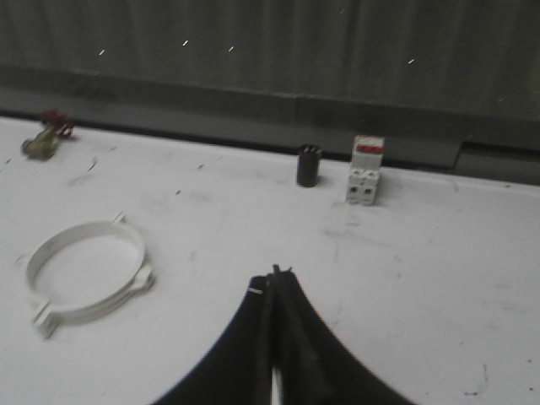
Identify whichever of pixel (171, 247) and pixel (21, 86) lies farther from the camera.
Answer: pixel (21, 86)
I'd like to know the distance between pixel (248, 342) and pixel (488, 369). Roughly is fine. Don't use digits.
Answer: three hundred fifty-eight millimetres
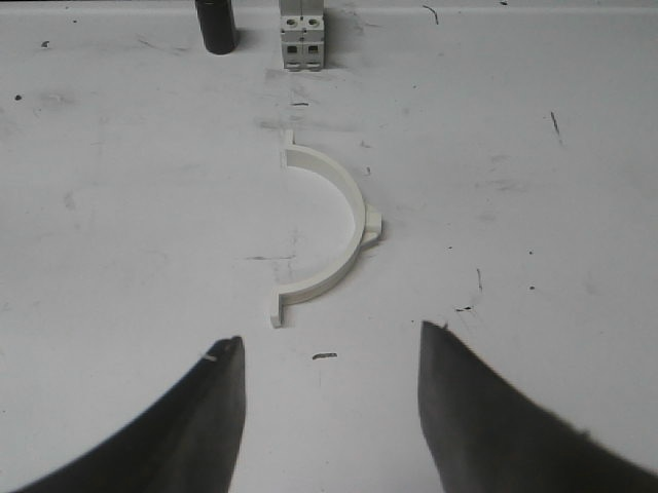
I'd like to know the distance between pixel (365, 338) and pixel (546, 216). Roughly is fine. Don't use digits.
Answer: one hundred sixty-six millimetres
